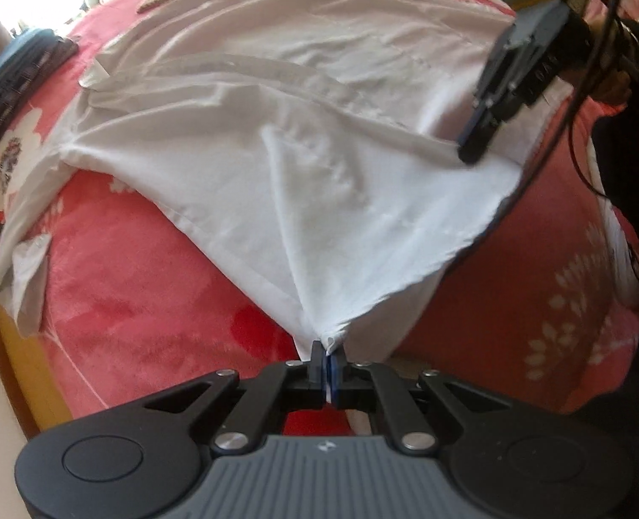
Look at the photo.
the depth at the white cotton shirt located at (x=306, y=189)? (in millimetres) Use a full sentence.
The estimated depth of the white cotton shirt located at (x=306, y=189) from the camera is 206 mm.
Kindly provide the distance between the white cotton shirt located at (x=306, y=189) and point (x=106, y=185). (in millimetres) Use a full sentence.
As the crow flies, the white cotton shirt located at (x=306, y=189) to point (x=106, y=185) is 212 mm.
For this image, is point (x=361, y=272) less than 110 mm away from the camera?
no
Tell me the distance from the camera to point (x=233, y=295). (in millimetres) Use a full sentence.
From where the picture was taken, point (x=233, y=295) is about 218 mm away.
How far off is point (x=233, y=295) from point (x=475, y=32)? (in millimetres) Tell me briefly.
Straight-line distance, point (x=475, y=32) to point (x=233, y=295): 455 mm.
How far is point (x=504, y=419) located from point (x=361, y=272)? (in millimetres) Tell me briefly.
The 3D distance between point (x=504, y=419) and point (x=361, y=272) comes to 118 mm.
